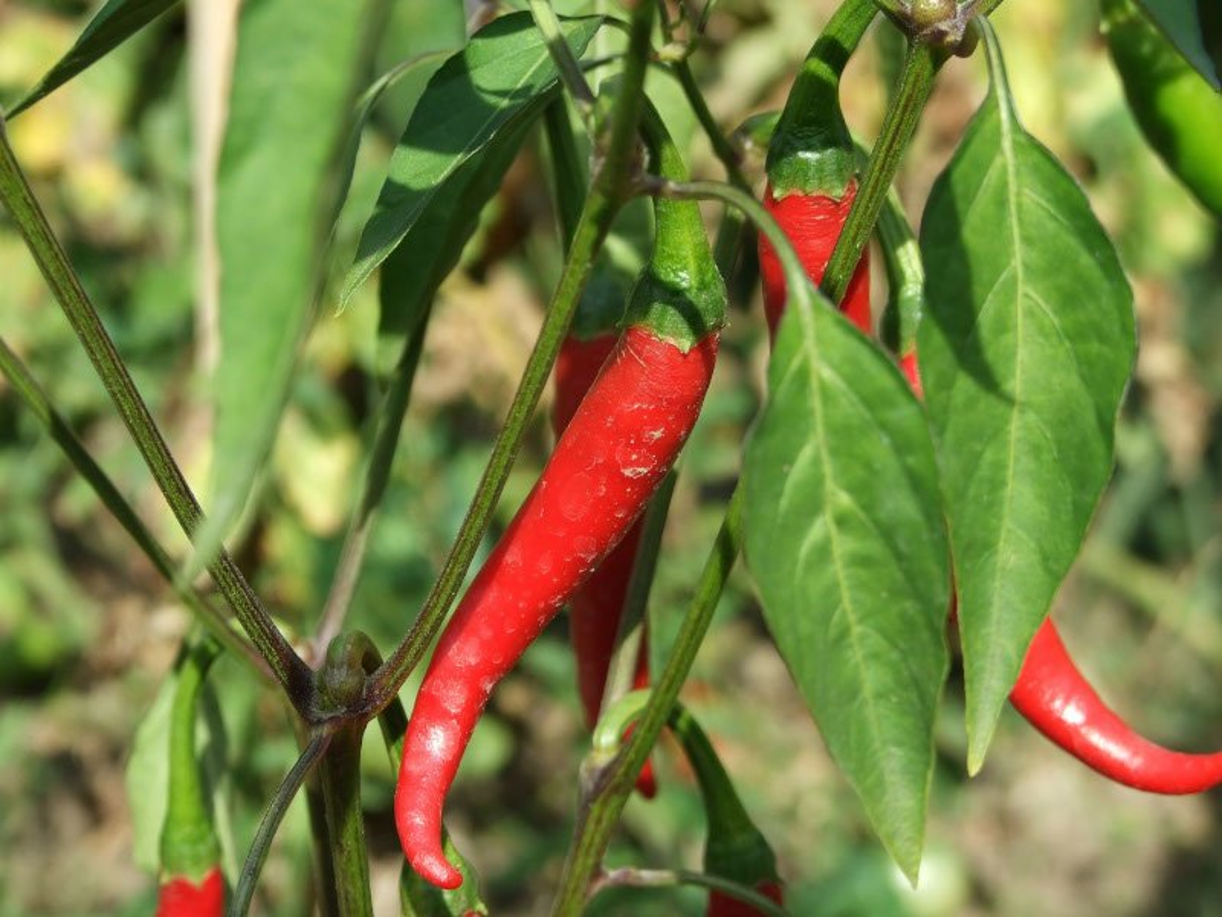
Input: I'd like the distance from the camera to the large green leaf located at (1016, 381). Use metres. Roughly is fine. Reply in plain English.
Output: The large green leaf located at (1016, 381) sits about 0.35 meters away.
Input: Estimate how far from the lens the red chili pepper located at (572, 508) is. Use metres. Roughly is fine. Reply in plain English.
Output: The depth is 0.37 meters.
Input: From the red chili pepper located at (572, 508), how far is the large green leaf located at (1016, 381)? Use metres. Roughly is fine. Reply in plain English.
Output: Straight line: 0.07 meters.
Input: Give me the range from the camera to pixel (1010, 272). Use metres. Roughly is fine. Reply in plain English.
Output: Somewhere near 0.35 meters.
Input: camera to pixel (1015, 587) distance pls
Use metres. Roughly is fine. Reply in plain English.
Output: Estimated at 0.34 meters.
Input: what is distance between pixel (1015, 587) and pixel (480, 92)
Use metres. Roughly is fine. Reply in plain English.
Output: I'd say 0.11 meters.
